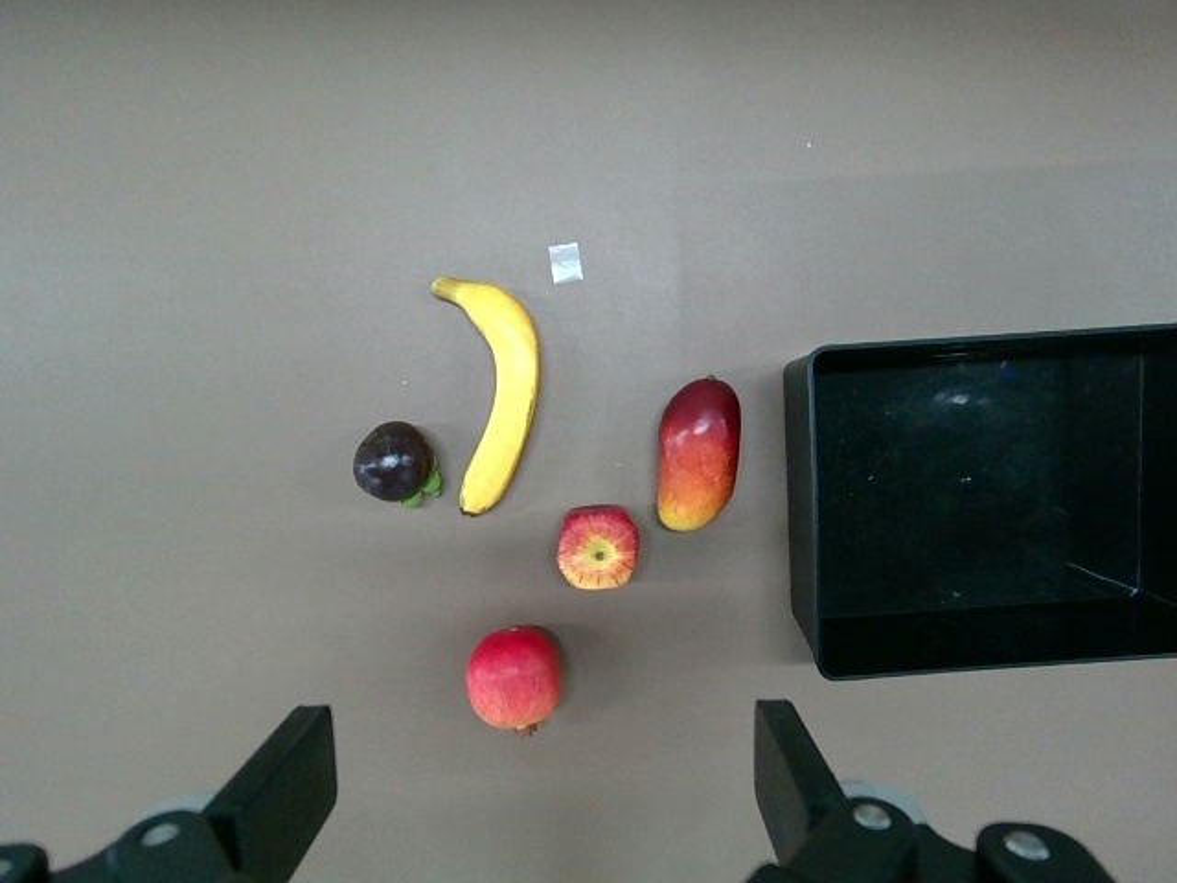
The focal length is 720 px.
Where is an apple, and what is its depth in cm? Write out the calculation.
Location: (598, 547)
Edge pixels: (597, 504), (597, 589)
Size in the image = 589 - 504 = 85 px
Real size ≈ 6.4 cm
Depth = focal length * real size / size in the image = 720 * 6.4 / 85 = 54.2 cm
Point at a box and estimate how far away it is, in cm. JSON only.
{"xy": [982, 482], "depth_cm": 59.8}
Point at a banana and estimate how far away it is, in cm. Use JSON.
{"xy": [497, 313], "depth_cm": 55.2}
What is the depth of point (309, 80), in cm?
55.8
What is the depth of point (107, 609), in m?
0.605
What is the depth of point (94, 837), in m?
0.628
